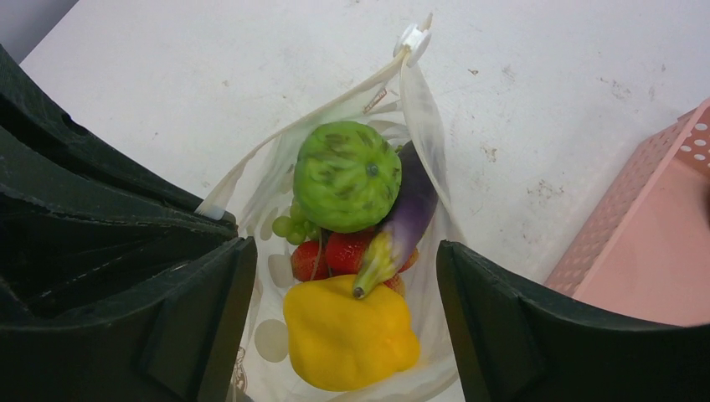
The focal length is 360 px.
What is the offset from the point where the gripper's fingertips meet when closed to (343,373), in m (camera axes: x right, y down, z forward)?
(-0.002, 0.079, 0.054)

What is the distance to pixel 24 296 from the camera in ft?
0.390

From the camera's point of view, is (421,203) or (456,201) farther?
(456,201)

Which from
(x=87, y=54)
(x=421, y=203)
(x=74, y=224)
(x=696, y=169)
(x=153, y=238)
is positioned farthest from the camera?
(x=87, y=54)

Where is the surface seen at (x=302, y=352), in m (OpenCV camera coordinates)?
(-0.030, 0.092, 0.221)

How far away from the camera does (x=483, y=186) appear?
1.256ft

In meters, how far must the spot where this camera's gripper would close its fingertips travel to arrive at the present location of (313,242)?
0.154

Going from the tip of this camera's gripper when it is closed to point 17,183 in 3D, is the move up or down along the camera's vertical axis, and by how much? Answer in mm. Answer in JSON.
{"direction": "up", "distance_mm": 23}

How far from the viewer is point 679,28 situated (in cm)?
40.1

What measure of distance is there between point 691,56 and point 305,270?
0.474 metres

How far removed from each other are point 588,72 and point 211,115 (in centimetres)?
42.4

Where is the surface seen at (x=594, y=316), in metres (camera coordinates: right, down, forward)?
(0.047, 0.023, 0.070)

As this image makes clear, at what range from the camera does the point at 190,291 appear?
91 millimetres

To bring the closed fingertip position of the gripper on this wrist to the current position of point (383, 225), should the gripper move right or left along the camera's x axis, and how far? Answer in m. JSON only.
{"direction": "right", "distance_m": 0.024}

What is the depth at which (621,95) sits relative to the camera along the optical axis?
391mm

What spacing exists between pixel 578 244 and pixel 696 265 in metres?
0.124

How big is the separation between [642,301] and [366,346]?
0.318m

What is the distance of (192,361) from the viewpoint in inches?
3.64

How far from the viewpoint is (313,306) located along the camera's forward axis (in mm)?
220

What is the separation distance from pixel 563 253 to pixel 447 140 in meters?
0.165

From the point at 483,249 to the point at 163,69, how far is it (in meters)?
0.416

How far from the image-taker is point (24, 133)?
106 millimetres

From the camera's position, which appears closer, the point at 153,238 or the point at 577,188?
the point at 153,238

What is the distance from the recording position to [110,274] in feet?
0.467

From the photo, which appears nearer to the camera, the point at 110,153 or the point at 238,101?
the point at 110,153

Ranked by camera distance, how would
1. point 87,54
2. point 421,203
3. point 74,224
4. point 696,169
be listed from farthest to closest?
point 87,54 → point 696,169 → point 421,203 → point 74,224

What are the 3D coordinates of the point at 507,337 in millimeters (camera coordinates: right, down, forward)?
(36, 32, 84)
